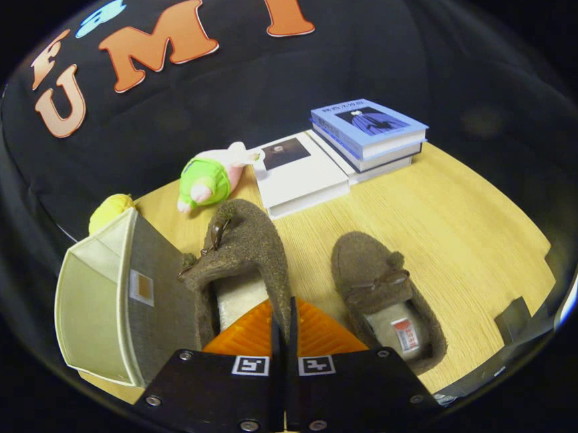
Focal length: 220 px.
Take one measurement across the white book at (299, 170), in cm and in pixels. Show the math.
Physical span ≈ 15.6 cm
Edge pixels: (258, 185), (331, 160)
Apparent span = √((331 − 258)² + (185 − 160)²) = 77 px
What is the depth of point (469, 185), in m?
0.305
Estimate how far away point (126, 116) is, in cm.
50.7
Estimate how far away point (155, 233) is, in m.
0.237
